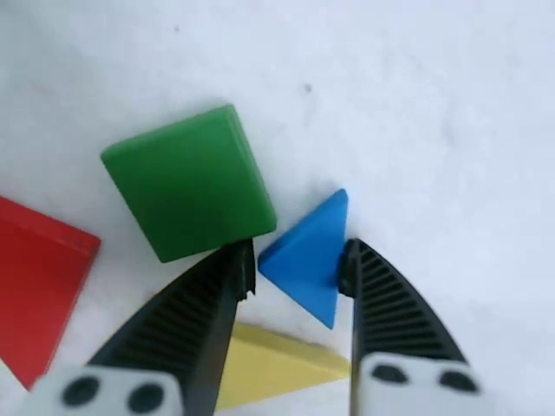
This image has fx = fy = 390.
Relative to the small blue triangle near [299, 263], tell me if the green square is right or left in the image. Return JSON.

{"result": "left"}

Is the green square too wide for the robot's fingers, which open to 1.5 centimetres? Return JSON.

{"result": true}

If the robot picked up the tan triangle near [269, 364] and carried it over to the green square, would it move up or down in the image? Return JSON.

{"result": "up"}

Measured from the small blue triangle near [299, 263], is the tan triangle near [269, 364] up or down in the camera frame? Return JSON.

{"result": "down"}

